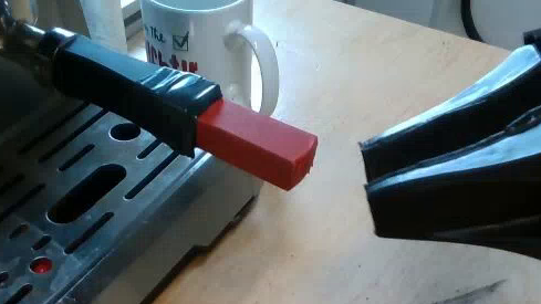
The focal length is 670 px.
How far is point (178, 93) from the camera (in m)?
0.27
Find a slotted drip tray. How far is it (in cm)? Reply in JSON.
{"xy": [84, 198], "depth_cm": 38.1}
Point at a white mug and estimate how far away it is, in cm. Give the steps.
Pixel: (189, 38)
Edges: (146, 42), (267, 37)
Apparent size = sqrt((267 - 146)^2 + (42 - 37)^2) = 121 px
Actual size ≈ 9.0 cm
Depth = focal length * actual size / apparent size = 670 * 9.0 / 121 = 49.8 cm
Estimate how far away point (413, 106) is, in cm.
55.1
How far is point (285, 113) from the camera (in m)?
0.54
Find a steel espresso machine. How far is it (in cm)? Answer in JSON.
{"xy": [52, 212], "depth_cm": 36.6}
